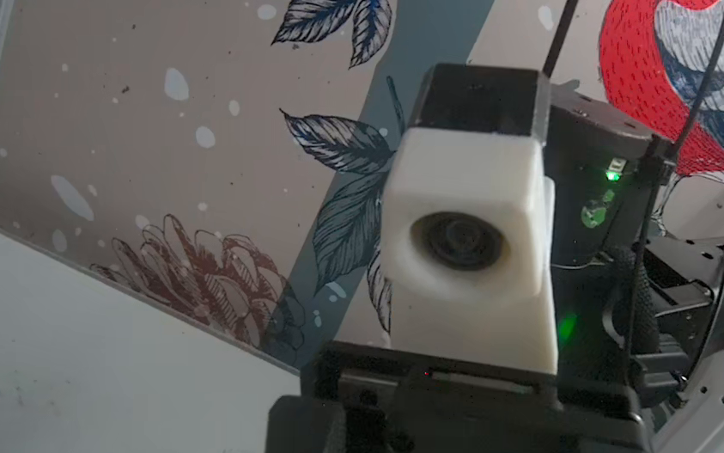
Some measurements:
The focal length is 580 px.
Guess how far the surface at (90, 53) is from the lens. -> Approximately 27.8 in.
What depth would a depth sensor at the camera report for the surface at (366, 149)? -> 26.6 in or so.
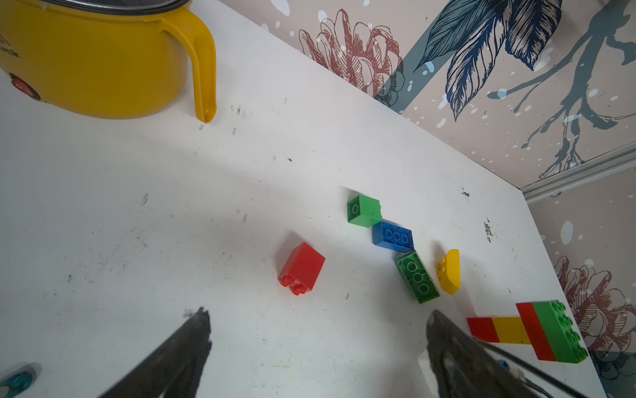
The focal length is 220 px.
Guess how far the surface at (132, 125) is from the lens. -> Approximately 9.7 in.
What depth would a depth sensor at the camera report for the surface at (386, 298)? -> 12.3 in or so.
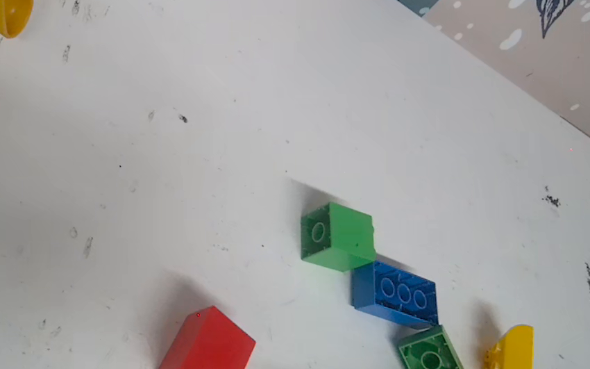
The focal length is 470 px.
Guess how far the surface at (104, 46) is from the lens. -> Approximately 11.5 in.
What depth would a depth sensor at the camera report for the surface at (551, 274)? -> 21.1 in or so.
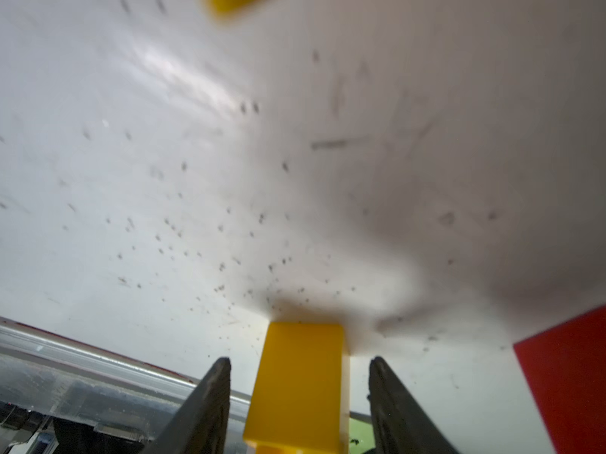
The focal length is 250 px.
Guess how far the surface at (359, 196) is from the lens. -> Approximately 2.4 in.
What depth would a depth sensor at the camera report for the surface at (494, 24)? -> 1.4 in or so.
